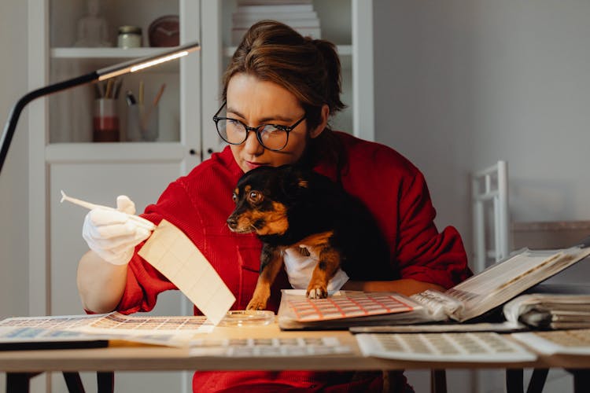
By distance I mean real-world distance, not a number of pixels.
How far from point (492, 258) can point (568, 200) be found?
15.7 inches

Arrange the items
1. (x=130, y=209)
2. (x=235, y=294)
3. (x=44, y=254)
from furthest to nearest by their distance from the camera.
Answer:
(x=44, y=254)
(x=235, y=294)
(x=130, y=209)

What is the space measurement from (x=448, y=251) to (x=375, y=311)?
0.57m

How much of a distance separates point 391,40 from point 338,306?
1846 mm

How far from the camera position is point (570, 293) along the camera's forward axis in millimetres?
900

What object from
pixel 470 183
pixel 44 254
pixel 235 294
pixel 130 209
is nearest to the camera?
pixel 130 209

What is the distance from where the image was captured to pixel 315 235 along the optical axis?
1.14 meters

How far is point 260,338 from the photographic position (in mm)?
756

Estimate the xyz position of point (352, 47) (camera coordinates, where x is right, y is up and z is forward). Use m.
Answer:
(0.20, 0.53, 2.16)

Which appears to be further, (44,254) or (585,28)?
(585,28)

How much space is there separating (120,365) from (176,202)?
753 mm

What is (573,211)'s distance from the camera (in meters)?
2.52

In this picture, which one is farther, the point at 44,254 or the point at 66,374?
the point at 44,254

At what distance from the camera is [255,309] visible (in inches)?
42.0

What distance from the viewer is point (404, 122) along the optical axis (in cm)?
251

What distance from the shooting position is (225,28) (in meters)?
2.19

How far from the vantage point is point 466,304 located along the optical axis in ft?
2.79

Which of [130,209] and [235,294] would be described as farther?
[235,294]

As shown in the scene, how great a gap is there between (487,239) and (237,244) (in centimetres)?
145

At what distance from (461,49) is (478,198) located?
62 cm

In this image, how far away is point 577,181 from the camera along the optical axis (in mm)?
2516

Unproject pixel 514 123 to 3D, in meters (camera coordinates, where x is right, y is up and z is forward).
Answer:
(0.90, 0.30, 2.52)

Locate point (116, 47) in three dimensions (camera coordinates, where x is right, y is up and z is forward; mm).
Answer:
(-655, 548, 2250)
